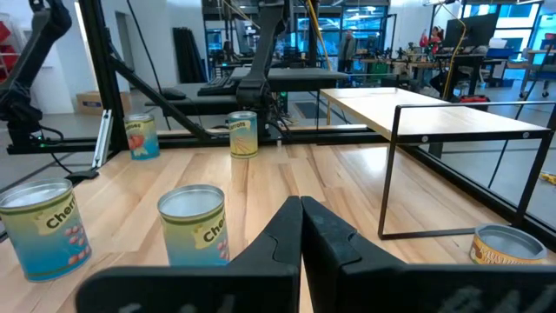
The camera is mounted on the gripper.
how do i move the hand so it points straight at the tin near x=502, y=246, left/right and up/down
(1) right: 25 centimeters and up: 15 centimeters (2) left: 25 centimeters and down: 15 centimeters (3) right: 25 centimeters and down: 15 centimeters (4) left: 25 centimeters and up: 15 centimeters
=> (3)
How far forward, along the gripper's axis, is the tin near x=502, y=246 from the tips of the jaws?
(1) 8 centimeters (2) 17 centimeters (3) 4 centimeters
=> (2)
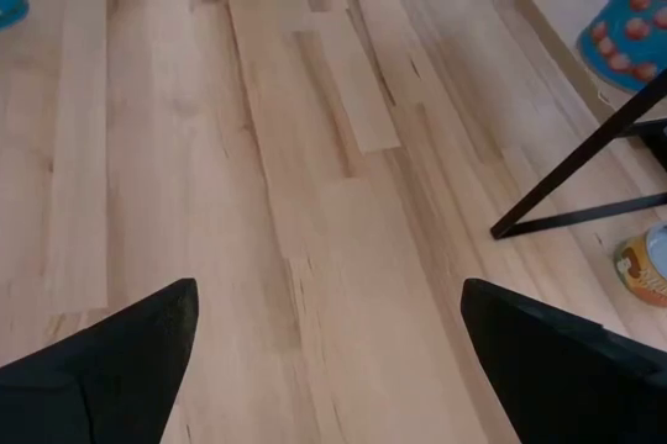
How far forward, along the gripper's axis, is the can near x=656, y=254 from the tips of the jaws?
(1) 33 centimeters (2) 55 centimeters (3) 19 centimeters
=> (3)
